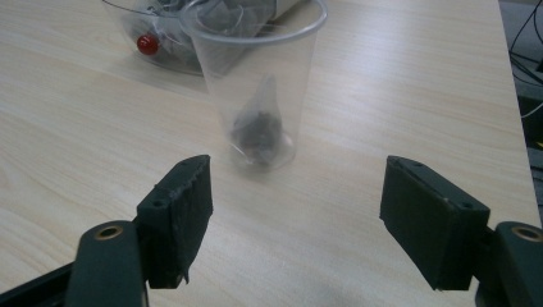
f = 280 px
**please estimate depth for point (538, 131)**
109.7 centimeters or so.

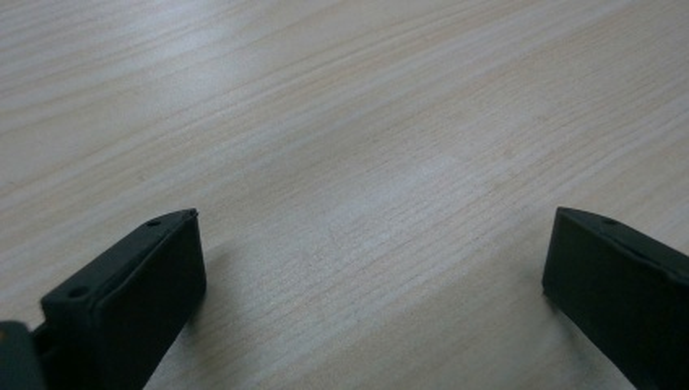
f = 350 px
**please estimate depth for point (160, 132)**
13.3 centimeters or so.

